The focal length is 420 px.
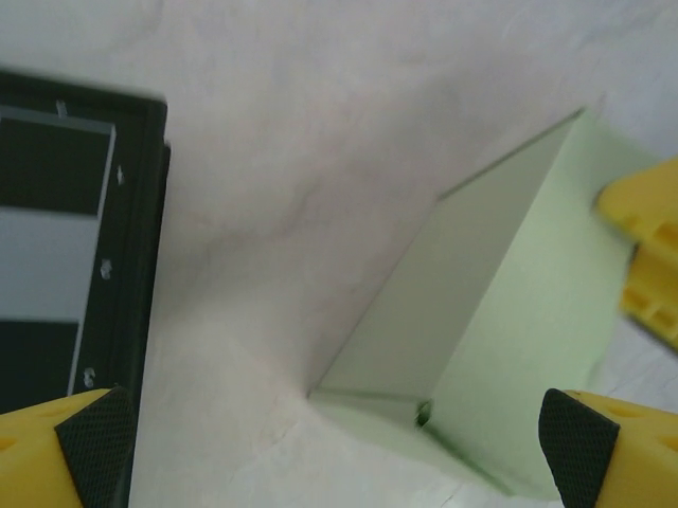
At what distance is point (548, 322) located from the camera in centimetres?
13.6

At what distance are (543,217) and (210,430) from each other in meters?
0.17

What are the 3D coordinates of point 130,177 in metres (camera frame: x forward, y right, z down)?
(0.170, -0.083, -0.032)

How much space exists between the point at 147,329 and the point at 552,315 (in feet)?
0.56

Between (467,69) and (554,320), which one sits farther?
(467,69)

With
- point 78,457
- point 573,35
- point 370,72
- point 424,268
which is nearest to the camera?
point 78,457

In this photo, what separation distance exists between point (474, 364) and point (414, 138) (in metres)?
0.19

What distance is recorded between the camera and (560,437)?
0.08 meters

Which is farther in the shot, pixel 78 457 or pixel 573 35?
pixel 573 35

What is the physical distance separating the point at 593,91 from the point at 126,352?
0.40 meters

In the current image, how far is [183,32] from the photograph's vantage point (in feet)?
0.80

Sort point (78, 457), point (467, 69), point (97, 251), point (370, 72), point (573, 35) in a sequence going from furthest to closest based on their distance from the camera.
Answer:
1. point (573, 35)
2. point (467, 69)
3. point (370, 72)
4. point (97, 251)
5. point (78, 457)

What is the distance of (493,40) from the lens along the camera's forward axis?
327 mm

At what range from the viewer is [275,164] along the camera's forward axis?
0.24 metres

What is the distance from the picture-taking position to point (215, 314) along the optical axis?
206 millimetres

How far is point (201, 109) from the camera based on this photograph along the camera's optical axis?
233 millimetres

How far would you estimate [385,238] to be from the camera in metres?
0.25

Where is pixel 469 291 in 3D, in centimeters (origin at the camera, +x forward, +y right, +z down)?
(14.5, 4.8, 1.3)

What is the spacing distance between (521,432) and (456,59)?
0.900 ft

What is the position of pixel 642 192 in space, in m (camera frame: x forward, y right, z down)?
(0.143, 0.108, -0.022)

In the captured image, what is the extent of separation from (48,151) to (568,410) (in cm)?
19.2

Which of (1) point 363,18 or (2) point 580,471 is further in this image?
(1) point 363,18

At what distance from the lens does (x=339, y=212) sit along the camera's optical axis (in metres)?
0.24
